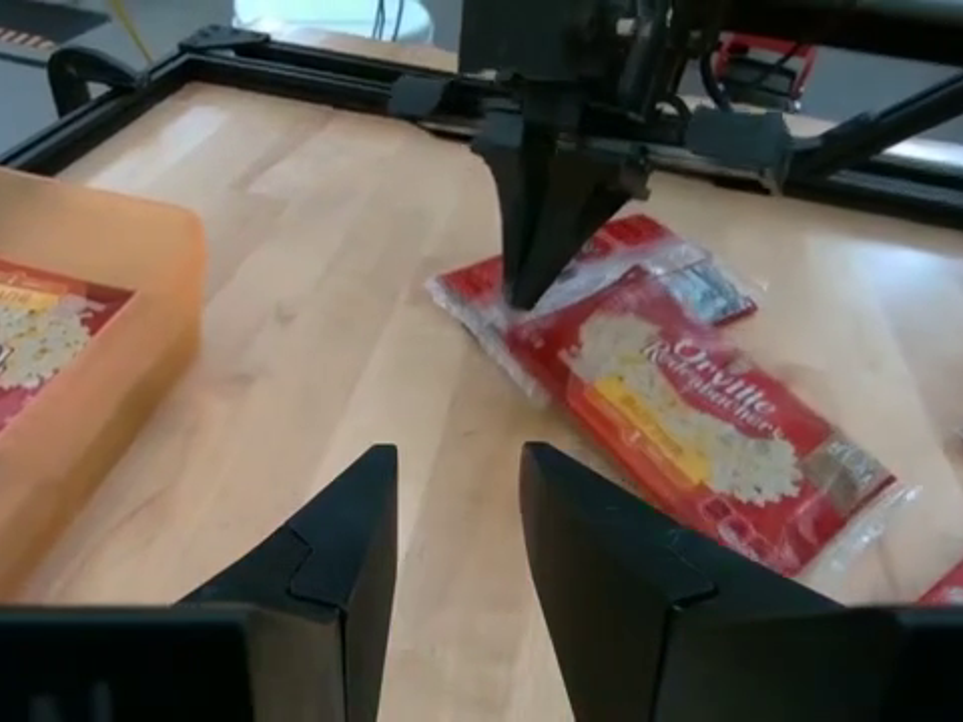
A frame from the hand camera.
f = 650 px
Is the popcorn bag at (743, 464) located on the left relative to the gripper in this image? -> No
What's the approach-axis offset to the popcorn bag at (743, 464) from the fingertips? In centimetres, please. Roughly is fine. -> 15 centimetres
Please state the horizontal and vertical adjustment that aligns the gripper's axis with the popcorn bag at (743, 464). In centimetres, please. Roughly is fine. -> 14 centimetres to the right; 8 centimetres down
